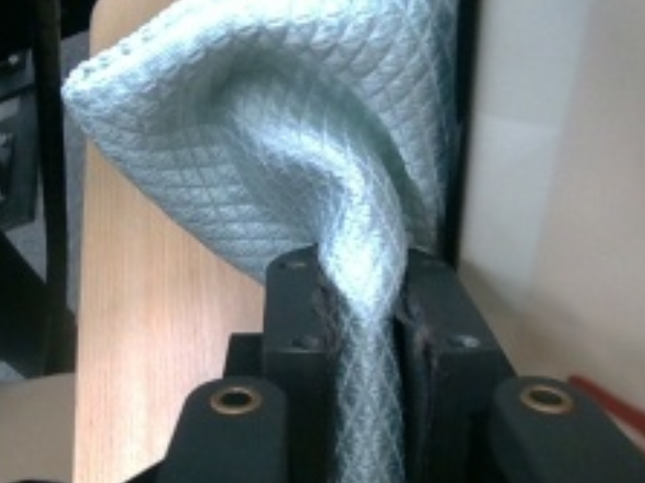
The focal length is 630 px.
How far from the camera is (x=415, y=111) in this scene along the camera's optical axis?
0.090 meters

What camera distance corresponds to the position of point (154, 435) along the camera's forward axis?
19.1cm

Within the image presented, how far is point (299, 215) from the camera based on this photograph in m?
0.100

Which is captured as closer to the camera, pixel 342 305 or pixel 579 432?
pixel 579 432

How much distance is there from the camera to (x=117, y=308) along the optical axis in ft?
0.716

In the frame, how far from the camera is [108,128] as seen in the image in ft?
0.307

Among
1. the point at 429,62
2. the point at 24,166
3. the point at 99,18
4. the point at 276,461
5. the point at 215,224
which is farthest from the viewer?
the point at 24,166

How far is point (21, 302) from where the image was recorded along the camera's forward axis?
322mm

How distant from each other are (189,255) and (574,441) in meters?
0.172

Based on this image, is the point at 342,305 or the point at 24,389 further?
the point at 24,389

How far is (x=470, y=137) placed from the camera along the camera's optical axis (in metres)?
0.091

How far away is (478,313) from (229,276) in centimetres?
13.7

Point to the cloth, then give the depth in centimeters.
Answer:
(270, 120), 9.0 centimeters

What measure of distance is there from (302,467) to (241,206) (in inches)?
1.78

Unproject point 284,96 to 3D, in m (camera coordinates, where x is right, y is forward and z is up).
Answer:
(-0.005, 0.090, 0.020)

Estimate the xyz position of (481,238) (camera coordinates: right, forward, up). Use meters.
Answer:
(0.024, 0.098, 0.000)

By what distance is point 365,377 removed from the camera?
0.085 metres

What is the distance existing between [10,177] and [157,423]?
47.05 inches
